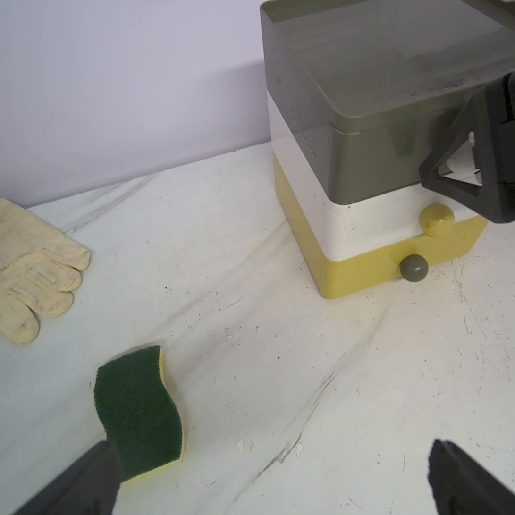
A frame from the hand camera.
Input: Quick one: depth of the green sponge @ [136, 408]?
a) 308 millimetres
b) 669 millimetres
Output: a)
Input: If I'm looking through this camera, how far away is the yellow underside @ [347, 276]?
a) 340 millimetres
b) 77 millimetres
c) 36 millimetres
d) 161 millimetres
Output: a)
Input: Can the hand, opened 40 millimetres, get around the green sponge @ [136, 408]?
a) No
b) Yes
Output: a)
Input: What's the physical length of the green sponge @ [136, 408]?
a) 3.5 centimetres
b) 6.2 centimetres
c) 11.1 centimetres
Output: c)
